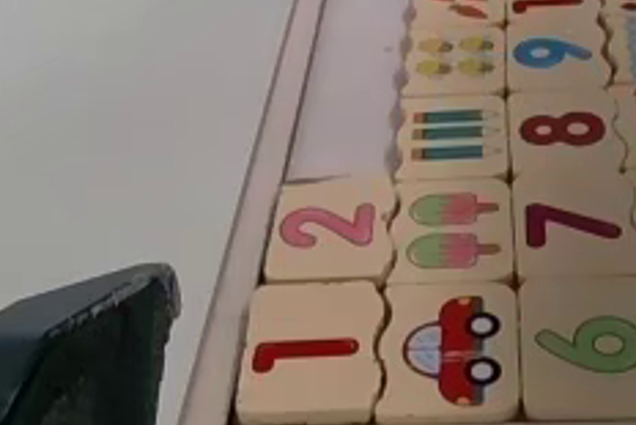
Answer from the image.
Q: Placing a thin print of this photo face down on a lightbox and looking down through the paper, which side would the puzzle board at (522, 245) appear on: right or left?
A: left
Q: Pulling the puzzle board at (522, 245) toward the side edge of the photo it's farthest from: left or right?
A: left
